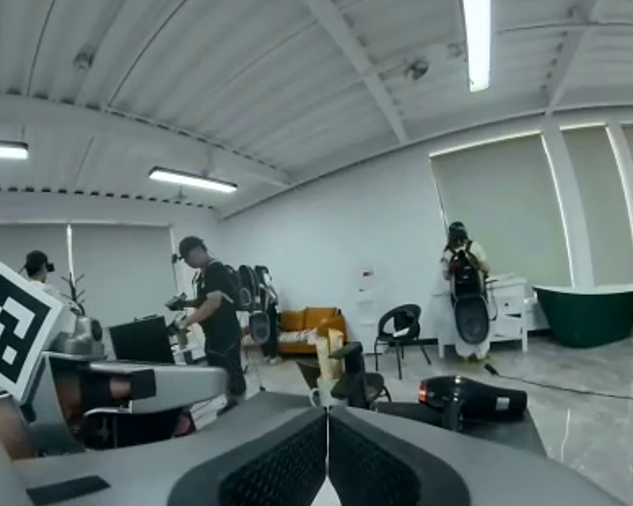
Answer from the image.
Tell me the distance from the camera to the surface at x=386, y=187.
3.35 m

For this image, determine the depth of the hair dryer.
0.41 m

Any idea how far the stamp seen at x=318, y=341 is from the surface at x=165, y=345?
There isn't a stamp in this view.

how far away is the surface at x=420, y=222 from the surface at x=493, y=418
3.01 m

